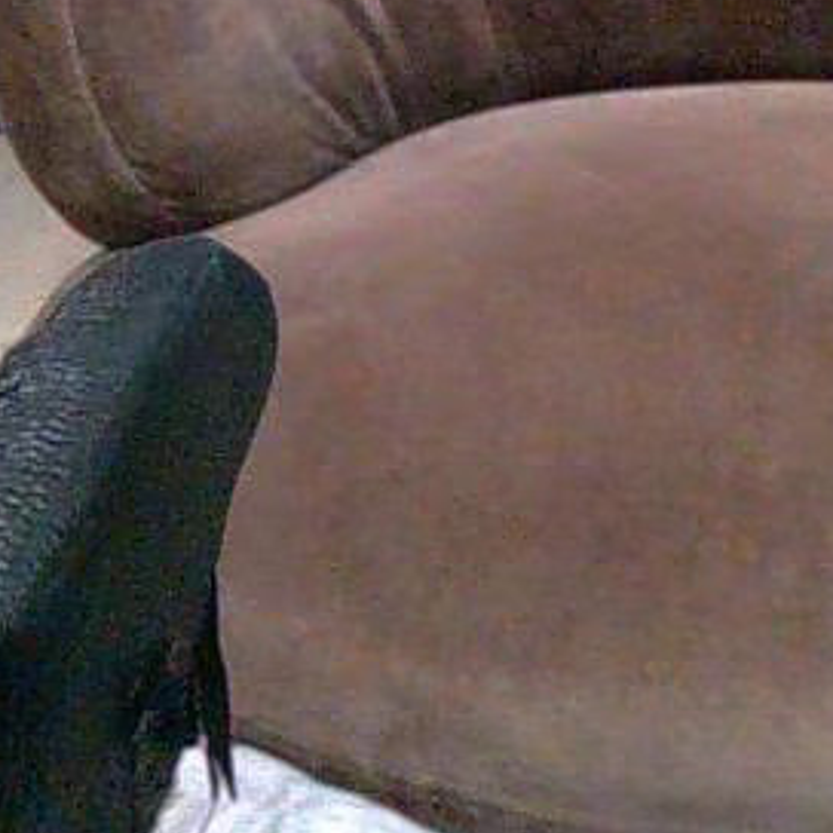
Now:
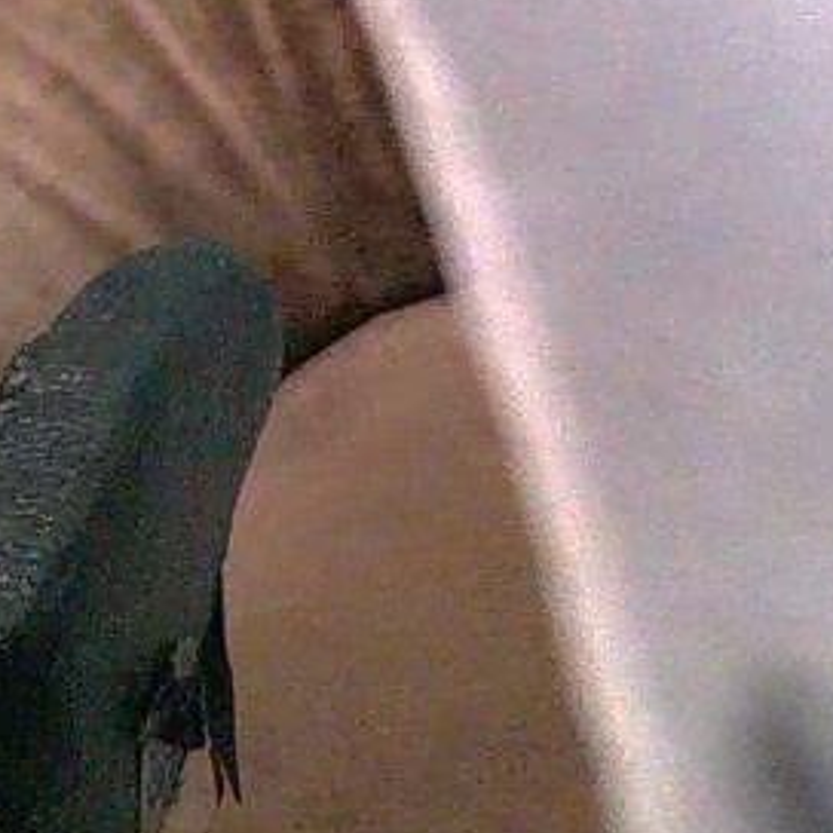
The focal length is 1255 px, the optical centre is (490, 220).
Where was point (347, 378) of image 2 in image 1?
[478, 127]
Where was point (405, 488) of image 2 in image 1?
[494, 180]
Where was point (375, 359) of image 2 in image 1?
[507, 119]
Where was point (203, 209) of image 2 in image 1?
out of view
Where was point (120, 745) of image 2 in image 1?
on the gripper
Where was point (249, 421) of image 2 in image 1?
on the gripper
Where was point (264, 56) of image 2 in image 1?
out of view
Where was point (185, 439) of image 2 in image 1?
on the gripper
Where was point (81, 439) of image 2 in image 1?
on the gripper
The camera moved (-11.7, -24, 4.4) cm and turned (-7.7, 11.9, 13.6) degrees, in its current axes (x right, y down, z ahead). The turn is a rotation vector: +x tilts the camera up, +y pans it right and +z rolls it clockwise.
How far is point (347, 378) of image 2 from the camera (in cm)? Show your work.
In image 1: (478, 127)
Lens distortion: small
With the camera's turn undone = (478, 127) rotated by (7.7, -11.9, -13.6) degrees = (169, -11)
Disparity in y = -11 − 378 = -389 px
Pixels from centre = -11 − 220 = -231 px
Depth = (focal length × move down − pixels from centre × move ahead) ÷ disparity = (1255 × (-24) − (-231) × 4.4) ÷ (-389) = (-30120 − (-1016.4)) ÷ (-389) = -29103.6 ÷ (-389) = 74.8 cm
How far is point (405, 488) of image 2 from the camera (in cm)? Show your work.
In image 1: (494, 180)
Lens distortion: small
With the camera's turn undone = (494, 180) rotated by (7.7, -11.9, -13.6) degrees = (200, 39)
Disparity in y = 39 − 488 = -449 px
Pixels from centre = 39 − 220 = -181 px
Depth = (focal length × move down − pixels from centre × move ahead) ÷ disparity = (1255 × (-24) − (-181) × 4.4) ÷ (-449) = (-30120 − (-796.4)) ÷ (-449) = -29323.6 ÷ (-449) = 65.3 cm
